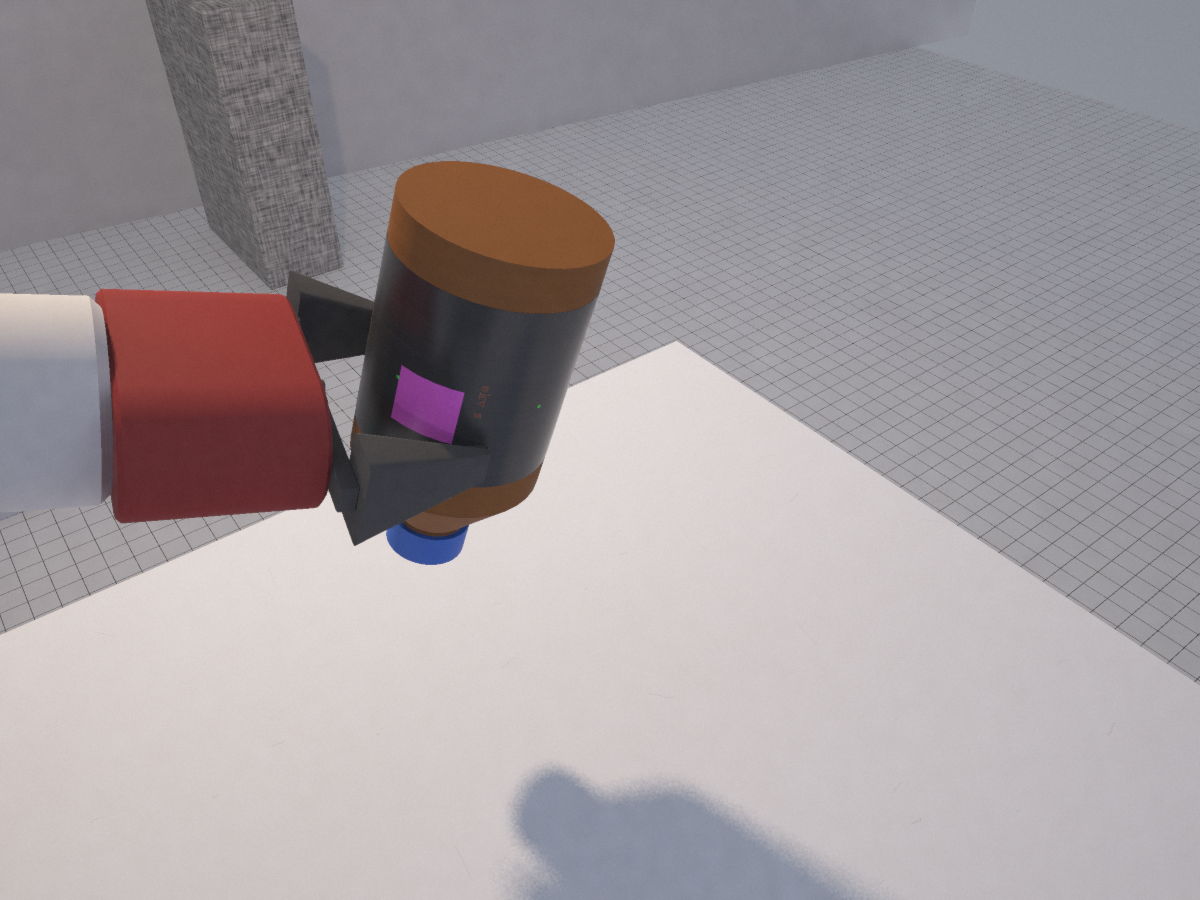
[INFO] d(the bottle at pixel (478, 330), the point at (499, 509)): 75 mm
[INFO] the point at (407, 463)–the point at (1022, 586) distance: 329 mm
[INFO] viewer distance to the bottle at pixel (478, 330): 281 mm
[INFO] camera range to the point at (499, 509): 331 mm
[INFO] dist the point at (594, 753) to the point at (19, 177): 2938 mm
